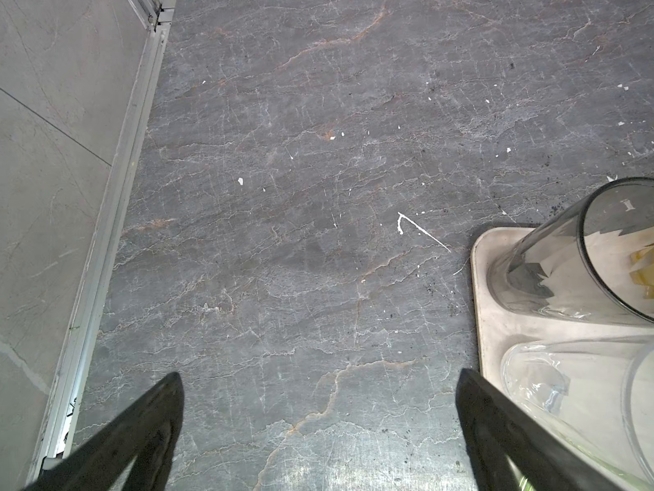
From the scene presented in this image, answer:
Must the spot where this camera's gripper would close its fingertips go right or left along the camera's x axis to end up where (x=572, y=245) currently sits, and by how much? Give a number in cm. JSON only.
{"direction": "right", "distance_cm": 15.0}

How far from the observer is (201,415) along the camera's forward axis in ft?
0.94

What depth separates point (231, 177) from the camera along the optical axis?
1.149 feet

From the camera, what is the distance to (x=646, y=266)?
0.21 meters

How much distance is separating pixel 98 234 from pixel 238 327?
0.27 meters

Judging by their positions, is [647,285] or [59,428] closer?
[647,285]

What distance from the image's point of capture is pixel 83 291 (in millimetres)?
369

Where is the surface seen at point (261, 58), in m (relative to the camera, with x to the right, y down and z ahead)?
(-0.098, -0.260, 0.396)

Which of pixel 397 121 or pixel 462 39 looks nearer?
pixel 397 121

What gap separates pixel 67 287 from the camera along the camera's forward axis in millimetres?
360

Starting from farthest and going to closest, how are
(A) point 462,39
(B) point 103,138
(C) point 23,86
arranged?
(B) point 103,138, (A) point 462,39, (C) point 23,86

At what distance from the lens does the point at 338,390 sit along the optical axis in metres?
0.28

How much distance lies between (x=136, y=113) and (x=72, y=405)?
1.210 ft

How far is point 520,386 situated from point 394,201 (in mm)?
202

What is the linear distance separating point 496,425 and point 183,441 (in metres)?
0.31

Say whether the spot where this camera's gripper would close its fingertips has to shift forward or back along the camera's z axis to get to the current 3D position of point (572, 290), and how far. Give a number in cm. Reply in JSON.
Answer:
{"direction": "forward", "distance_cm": 8.3}

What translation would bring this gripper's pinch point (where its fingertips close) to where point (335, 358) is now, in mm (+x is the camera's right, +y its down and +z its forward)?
(12, 62, 194)

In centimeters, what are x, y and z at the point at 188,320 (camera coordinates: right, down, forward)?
(-15.6, 7.8, 31.0)

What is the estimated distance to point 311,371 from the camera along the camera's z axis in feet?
0.95

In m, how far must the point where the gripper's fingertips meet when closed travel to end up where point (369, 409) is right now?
0.21

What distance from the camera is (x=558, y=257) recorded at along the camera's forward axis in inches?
7.15

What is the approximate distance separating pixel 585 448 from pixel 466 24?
463 mm

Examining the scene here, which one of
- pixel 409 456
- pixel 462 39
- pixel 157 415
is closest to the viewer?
pixel 157 415

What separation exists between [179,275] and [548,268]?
1.160 feet

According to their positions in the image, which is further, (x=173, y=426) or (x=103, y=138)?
(x=103, y=138)

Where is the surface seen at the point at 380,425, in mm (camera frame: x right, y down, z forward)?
(51, 162, 274)

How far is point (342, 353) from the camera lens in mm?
291
